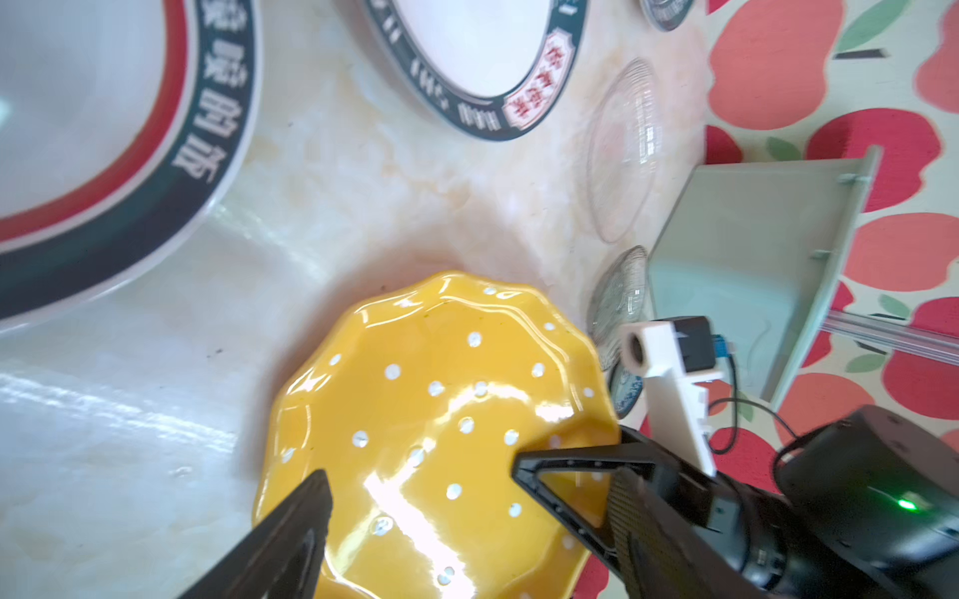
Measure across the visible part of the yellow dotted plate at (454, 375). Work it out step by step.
True size ≈ 19.7 cm
Edges: (269, 435), (618, 435)
Size in the image = 618 - 269 = 349 px
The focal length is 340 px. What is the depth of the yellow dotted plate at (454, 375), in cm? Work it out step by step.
Distance from the camera = focal length × true size / size in the image = 340 × 19.7 / 349 = 19.2 cm
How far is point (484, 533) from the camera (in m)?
0.20
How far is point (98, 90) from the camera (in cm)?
10.4
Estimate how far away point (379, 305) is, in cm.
16.8
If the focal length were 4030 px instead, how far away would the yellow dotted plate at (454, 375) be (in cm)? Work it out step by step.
Distance from the camera = focal length × true size / size in the image = 4030 × 19.7 / 349 = 227.5 cm
